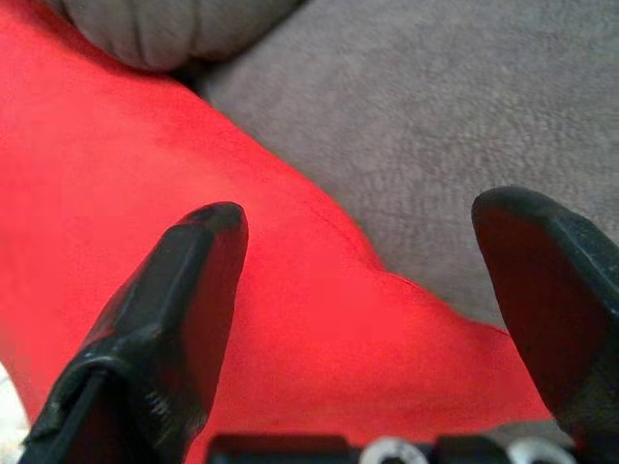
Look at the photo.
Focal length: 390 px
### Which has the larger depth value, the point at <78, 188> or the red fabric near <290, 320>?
The point at <78, 188>.

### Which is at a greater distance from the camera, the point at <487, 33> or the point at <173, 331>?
The point at <487, 33>.

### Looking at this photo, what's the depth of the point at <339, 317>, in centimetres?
~13.3 cm.

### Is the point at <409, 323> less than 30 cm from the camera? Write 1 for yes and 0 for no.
1

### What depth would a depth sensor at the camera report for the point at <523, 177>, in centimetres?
~13.3 cm.

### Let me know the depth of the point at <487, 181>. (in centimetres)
~13.7 cm.

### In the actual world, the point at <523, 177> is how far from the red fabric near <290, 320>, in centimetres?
~9.4 cm.

